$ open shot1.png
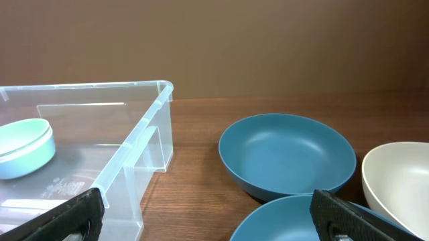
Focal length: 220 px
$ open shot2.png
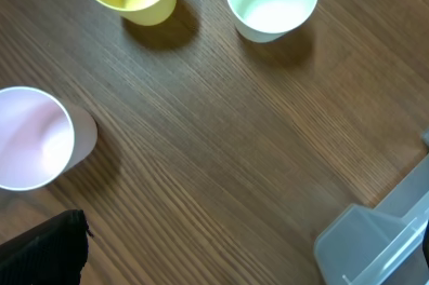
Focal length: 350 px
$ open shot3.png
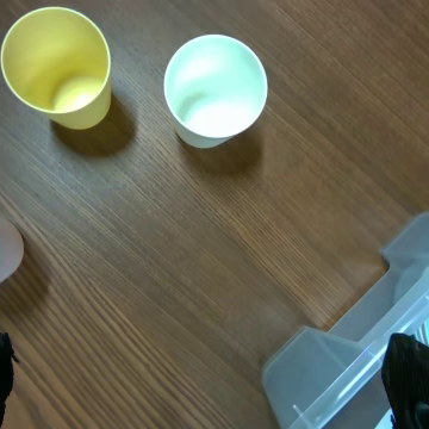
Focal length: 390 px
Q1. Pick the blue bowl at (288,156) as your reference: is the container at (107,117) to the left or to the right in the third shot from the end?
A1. Left.

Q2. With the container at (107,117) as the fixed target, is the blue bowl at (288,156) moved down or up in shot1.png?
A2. Up.

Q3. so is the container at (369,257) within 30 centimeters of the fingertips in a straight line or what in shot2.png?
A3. Yes.

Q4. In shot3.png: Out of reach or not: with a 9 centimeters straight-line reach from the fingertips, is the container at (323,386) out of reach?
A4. Yes.

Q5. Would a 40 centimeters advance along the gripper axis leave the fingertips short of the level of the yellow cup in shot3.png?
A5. No.

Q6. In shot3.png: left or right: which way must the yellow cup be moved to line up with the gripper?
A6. Right.

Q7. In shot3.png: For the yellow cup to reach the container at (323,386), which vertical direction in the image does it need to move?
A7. Down.

